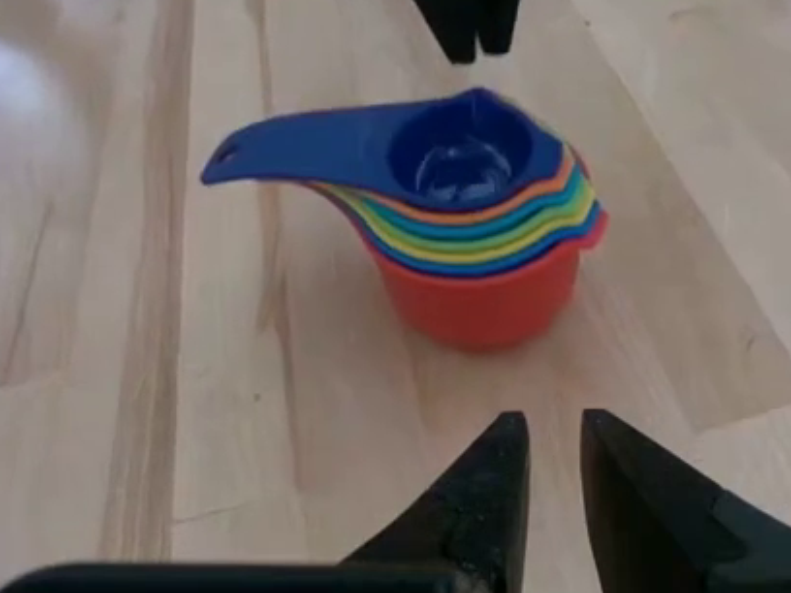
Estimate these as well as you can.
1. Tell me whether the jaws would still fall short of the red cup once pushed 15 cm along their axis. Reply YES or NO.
NO
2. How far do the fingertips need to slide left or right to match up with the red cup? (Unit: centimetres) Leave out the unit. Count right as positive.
-1.5
